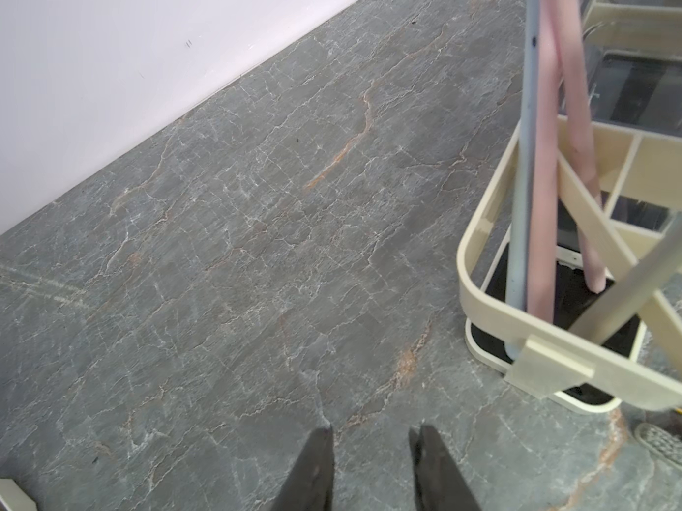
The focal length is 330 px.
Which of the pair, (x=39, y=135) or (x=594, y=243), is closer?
(x=594, y=243)

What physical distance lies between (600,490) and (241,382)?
222mm

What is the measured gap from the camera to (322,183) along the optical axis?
0.293m

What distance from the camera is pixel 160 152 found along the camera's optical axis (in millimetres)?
396

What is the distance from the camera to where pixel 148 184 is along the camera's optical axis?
38.0 centimetres

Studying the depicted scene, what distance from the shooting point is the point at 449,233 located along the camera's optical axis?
233 mm

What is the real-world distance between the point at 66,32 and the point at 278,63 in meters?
0.206

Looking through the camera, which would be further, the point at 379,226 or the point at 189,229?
the point at 189,229

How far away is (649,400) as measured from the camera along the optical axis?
8.6 centimetres

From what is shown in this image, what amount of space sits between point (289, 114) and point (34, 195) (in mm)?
364

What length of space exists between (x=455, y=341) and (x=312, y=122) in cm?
23.4

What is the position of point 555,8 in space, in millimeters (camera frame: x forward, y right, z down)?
(80, 54, -58)

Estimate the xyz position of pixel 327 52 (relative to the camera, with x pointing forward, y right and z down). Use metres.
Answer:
(0.363, -0.013, -0.206)

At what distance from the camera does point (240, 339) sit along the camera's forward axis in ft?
0.857

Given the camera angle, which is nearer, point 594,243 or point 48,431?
point 594,243

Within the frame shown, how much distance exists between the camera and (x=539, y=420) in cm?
17.2

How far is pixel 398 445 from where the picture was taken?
19.4cm

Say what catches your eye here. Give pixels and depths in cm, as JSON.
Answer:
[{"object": "cream toothbrush holder", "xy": [467, 286], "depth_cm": 10.4}]
